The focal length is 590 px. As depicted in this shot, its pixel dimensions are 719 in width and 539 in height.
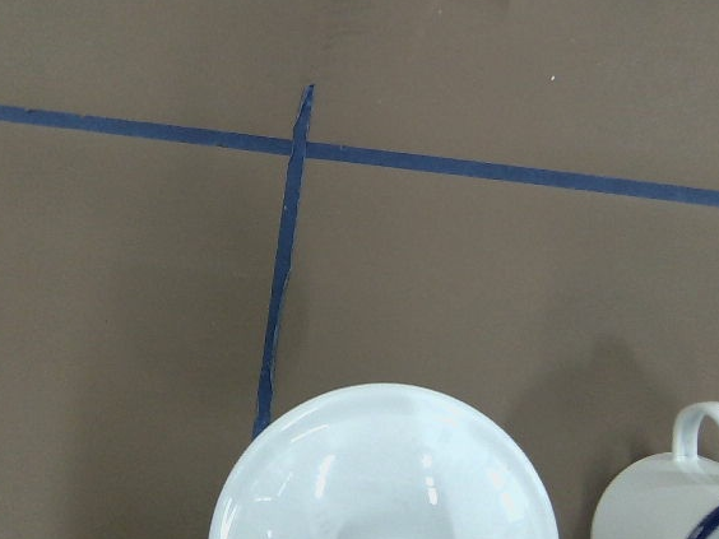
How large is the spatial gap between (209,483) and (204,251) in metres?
0.135

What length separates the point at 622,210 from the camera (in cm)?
35.6

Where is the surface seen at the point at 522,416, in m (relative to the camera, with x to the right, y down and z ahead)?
(0.095, 0.085, 0.346)

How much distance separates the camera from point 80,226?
352mm

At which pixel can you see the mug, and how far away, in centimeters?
(682, 511), 27.3 centimeters

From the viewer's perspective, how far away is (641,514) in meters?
0.298

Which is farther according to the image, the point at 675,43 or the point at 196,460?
the point at 675,43

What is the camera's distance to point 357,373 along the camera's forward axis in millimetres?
347

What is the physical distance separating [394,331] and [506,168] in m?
0.119

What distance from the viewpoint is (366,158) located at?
35.7 cm

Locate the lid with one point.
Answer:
[383,472]

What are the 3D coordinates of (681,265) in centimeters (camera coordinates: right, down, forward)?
(19.1, -0.2, 35.4)

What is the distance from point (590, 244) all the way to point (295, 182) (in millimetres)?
180

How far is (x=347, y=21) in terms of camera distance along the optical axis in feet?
1.193

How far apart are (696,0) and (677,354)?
218 mm

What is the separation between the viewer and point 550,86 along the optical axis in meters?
0.362

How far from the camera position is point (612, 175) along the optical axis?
14.10 inches
